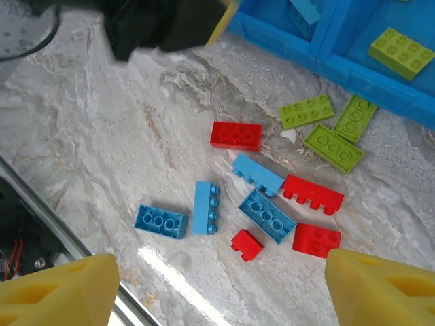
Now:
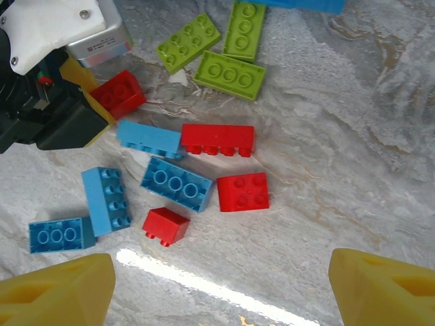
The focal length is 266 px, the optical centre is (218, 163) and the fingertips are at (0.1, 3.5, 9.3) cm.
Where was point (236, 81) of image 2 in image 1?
[336, 154]
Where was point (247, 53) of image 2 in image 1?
[351, 136]
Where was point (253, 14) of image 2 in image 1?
[365, 108]
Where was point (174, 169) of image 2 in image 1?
[269, 204]
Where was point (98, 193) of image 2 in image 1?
[204, 202]
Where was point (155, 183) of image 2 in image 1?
[251, 209]
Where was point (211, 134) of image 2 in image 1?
[308, 189]
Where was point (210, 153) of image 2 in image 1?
[300, 201]
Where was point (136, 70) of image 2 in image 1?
[256, 117]
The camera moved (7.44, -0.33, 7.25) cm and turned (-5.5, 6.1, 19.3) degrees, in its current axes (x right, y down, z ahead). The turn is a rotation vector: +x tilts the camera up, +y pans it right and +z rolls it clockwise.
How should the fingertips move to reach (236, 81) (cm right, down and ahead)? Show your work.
Same point in image 1: (336, 154)
Lens distortion: small
Without the rotation = (336, 154) rotated by (5.5, -6.1, -19.3) degrees = (292, 97)
Disparity in x = 292 - 236 = 56 px
Pixels from centre = 292 - 218 = 74 px
Depth = (focal length * move right - pixels from centre * move ahead) / disparity = (266 * 7.44 - 74 * 7.25) / 56 = (1979.04 - 536.5) / 56 = 1442.54 / 56 = 25.8 cm
Right of the camera = (x - centre x) * depth / focal length = (236 - 218) * 25.8 / 266 = 1.7 cm
Down from the camera = (y - centre y) * depth / focal length = (81 - 163) * 25.8 / 266 = -8.0 cm
From the fingertips = (right, down, depth) - fingertips = (1.7, -8.0, 25.8) - (0.1, 3.5, 9.3) = (1.6, -11.5, 16.5) cm
Is that point where the fingertips would close? no
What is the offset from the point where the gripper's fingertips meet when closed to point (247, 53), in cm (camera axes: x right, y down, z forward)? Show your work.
Same point in image 1: (351, 136)
Lens distortion: small
Without the rotation = (351, 136) rotated by (5.5, -6.1, -19.3) degrees = (300, 75)
Disparity in x = 300 - 247 = 53 px
Pixels from centre = 300 - 218 = 82 px
Depth = (focal length * move right - pixels from centre * move ahead) / disparity = (266 * 7.44 - 82 * 7.25) / 53 = (1979.04 - 594.5) / 53 = 1384.54 / 53 = 26.1 cm
Right of the camera = (x - centre x) * depth / focal length = (247 - 218) * 26.1 / 266 = 2.8 cm
Down from the camera = (y - centre y) * depth / focal length = (53 - 163) * 26.1 / 266 = -10.8 cm
From the fingertips = (right, down, depth) - fingertips = (2.8, -10.8, 26.1) - (0.1, 3.5, 9.3) = (2.7, -14.3, 16.8) cm
Is that point where the fingertips would close? no
